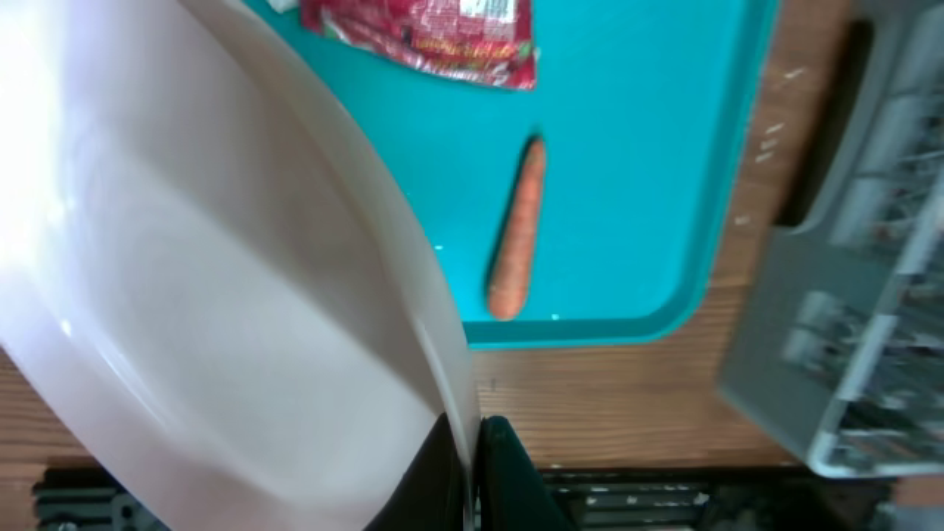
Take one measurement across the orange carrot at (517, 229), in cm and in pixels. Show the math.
Real span ≈ 12.5 cm
Edge pixels: (503, 318), (533, 141)
Span in pixels = √((533 − 503)² + (318 − 141)²) = 180 px
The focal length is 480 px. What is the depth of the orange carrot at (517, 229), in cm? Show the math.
Depth = focal length × real span / span in pixels = 480 × 12.5 / 180 = 33.3 cm
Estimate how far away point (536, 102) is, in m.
0.315
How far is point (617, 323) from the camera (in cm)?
38.9
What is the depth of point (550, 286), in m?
0.367
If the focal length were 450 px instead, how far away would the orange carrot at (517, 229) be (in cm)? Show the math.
Depth = focal length × real span / span in pixels = 450 × 12.5 / 180 = 31.2 cm
